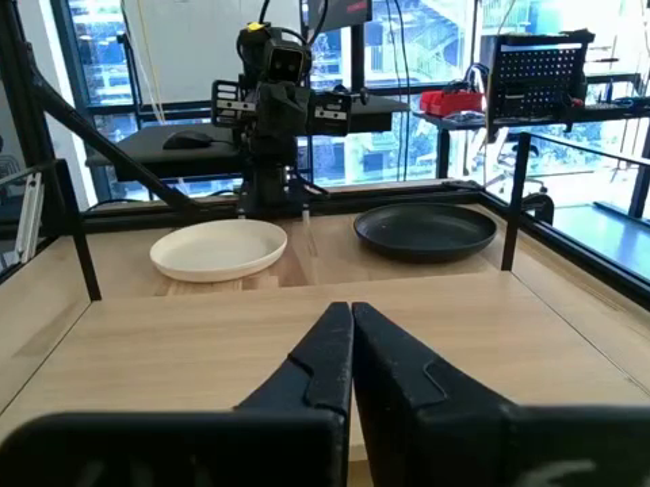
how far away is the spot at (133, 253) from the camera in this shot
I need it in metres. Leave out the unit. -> 0.63
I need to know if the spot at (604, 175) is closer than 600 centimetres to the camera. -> Yep
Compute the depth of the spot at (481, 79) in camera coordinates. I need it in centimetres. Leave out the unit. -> 272
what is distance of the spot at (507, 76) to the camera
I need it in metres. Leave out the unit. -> 2.16
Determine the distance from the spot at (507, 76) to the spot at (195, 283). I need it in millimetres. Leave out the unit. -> 2119
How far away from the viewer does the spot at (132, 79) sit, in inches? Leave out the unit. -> 123
